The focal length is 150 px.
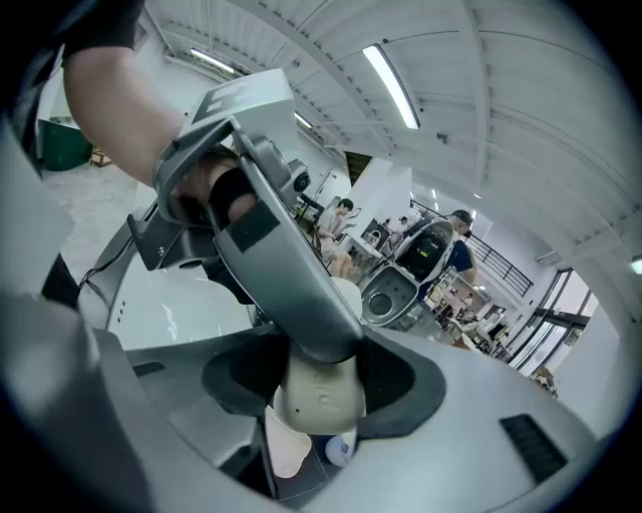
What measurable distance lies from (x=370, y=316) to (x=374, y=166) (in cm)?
346.9

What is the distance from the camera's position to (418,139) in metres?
2.034

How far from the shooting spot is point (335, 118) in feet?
10.053

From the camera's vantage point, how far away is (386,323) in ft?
3.252

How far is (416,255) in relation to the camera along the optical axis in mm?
994

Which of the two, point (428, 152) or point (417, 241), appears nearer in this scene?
point (417, 241)

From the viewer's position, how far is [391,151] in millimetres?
2814

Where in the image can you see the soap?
(322, 394)

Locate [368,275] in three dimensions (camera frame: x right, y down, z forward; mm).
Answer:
(936, 486, 2999)

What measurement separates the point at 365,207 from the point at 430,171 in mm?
1456

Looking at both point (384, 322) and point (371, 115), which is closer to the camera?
point (384, 322)

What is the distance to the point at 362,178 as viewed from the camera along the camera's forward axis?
3.493 m

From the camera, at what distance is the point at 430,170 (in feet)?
7.373

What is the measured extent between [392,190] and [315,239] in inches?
86.29

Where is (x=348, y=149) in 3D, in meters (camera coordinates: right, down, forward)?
(0.743, -2.896, 3.853)

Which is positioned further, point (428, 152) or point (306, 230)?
point (306, 230)

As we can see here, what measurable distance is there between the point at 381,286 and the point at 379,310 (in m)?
0.184

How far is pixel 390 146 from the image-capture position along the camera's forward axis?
107.19 inches
